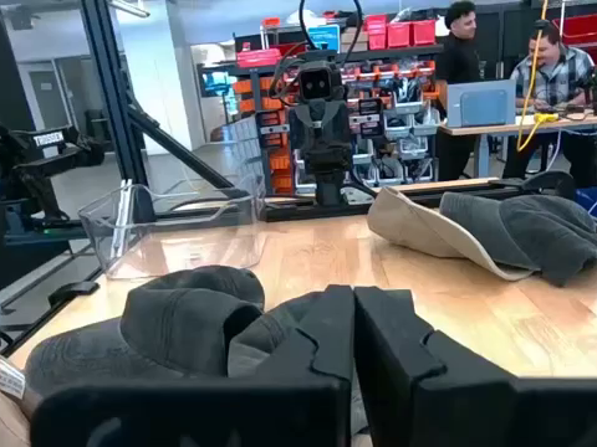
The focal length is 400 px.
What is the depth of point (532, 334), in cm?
38.1
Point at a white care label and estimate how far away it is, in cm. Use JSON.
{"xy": [9, 380], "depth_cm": 30.8}
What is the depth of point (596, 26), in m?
3.48
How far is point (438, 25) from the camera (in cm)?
238.6
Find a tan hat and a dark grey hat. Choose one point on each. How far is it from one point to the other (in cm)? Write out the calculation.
Tan hat: at (404, 222), depth ≈ 53.7 cm
Dark grey hat: at (164, 342), depth ≈ 30.9 cm
Offset in the image plane ≈ 25.6 cm
Depth offset = 53.7 − 30.9 = 22.8 cm
Distance = √(offset in the image plane² + depth offset²) = √(25.6² + 22.8²) = 34.3 cm
